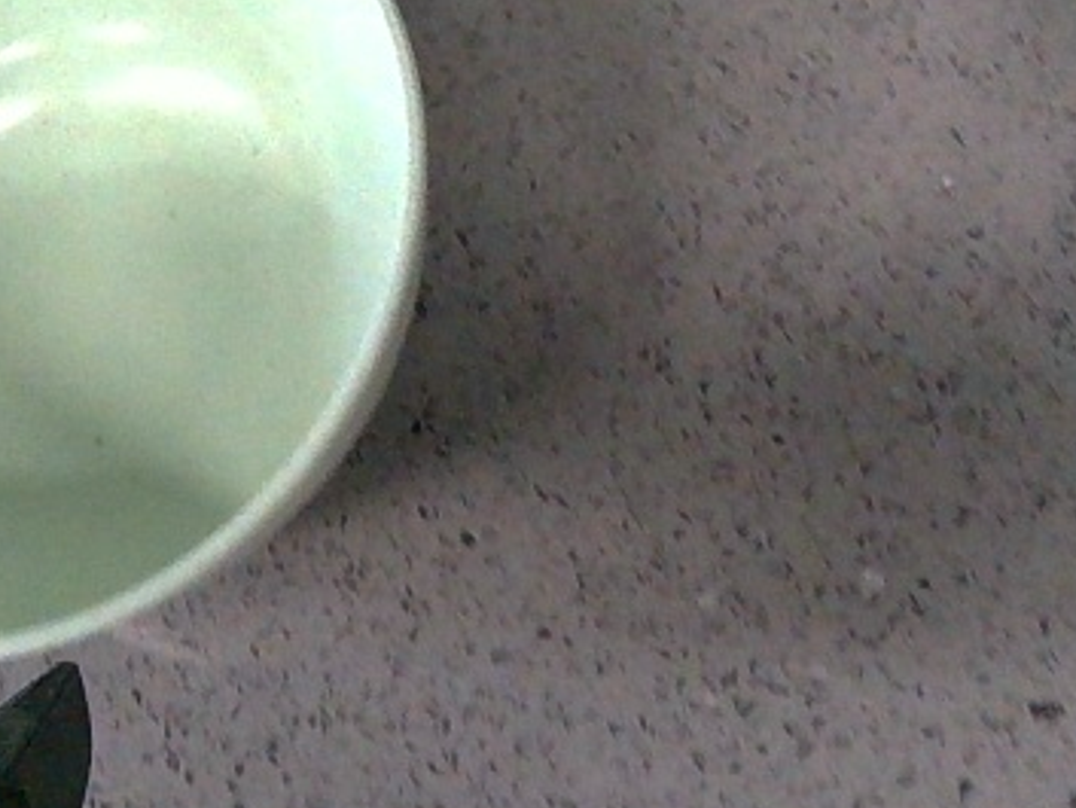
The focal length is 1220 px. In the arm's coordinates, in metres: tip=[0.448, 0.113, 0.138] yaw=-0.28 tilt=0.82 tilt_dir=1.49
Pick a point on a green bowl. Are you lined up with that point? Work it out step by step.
Green bowl: pixel (4, 211)
Where the gripper would land, going straight down: (631, 730)
Offset right in the picture ≈ -0.119 m
Offset up in the picture ≈ 0.096 m
Picture right, in the arm's axes = (cos(yaw), sin(yaw)) = (cos(-0.28), sin(-0.28)) = (0.961, -0.276)
Picture up, in the arm's axes = (-sin(yaw), cos(yaw)) = (0.276, 0.961)
Move = offset right * picture right + offset up * picture up = -0.119 * (0.961, -0.276) + 0.096 * (0.276, 0.961) = (-0.088, 0.125) m
Target = tip + move = (0.448, 0.113) + (-0.088, 0.125) = (0.360, 0.238) m
Distance to move = sqrt((-0.088)^2 + 0.125^2) = 0.153 m
Lined up (within 0.02 m)? 0.153 >= 0.02, so no
